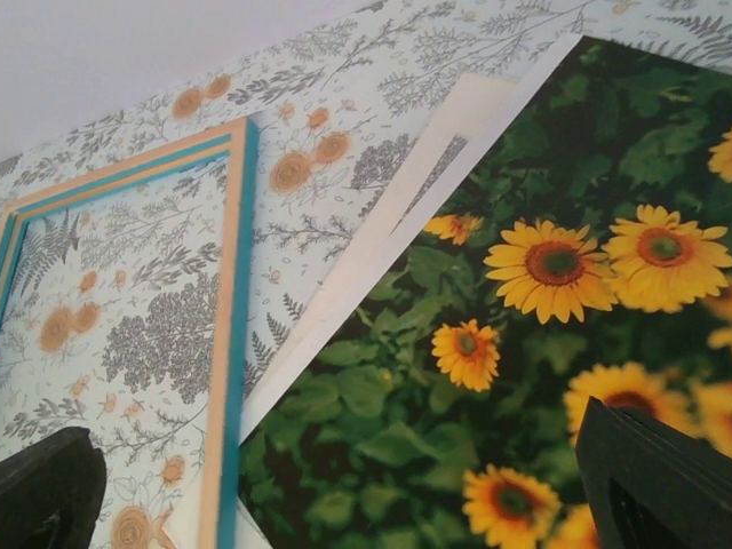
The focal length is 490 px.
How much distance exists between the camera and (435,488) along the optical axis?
281mm

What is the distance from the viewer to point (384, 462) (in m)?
0.30

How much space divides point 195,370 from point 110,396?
0.295ft

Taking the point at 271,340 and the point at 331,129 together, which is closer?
the point at 271,340

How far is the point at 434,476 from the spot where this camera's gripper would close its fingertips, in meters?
0.21

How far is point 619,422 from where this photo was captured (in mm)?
86

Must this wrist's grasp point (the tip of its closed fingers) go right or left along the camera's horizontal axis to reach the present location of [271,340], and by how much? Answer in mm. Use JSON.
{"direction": "left", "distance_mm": 64}

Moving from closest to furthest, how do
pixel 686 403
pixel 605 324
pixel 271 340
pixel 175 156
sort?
pixel 686 403 < pixel 605 324 < pixel 271 340 < pixel 175 156

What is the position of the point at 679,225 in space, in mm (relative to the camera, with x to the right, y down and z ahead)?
(174, -27, 286)

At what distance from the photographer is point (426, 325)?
31.9 centimetres

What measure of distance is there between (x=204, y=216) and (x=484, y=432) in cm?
29.7

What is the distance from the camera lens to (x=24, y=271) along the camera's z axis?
510 mm

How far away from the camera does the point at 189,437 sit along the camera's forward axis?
35.5 centimetres

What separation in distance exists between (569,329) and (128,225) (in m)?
0.40

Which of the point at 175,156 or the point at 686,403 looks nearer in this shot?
the point at 686,403

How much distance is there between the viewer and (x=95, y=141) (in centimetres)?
54.8

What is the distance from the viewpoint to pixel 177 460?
1.151 feet

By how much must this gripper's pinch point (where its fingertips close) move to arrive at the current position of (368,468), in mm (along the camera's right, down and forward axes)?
(7, 83, 204)

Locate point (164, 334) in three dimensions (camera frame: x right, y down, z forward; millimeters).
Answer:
(-170, 51, 400)

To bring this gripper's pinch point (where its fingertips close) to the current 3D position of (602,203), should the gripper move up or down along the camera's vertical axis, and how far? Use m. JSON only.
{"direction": "up", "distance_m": 0.078}

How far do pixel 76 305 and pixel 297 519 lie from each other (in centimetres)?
31.1

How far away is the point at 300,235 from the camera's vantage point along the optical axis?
1.261ft

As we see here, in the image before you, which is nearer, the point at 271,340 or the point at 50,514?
the point at 50,514

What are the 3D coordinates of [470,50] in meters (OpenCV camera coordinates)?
(0.080, -0.173, 0.388)

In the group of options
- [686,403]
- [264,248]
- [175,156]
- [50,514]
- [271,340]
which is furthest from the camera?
[175,156]

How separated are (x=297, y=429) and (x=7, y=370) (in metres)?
0.34

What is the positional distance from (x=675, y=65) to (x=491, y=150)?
0.387 feet
